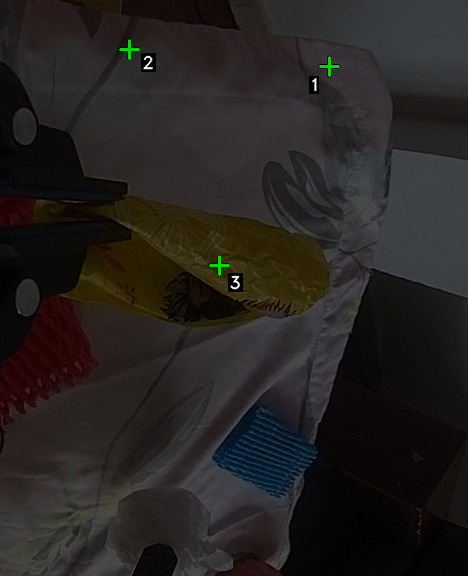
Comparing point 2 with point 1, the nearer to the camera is point 2.
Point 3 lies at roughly 5 in from the camera.
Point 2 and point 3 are 4 in apart.
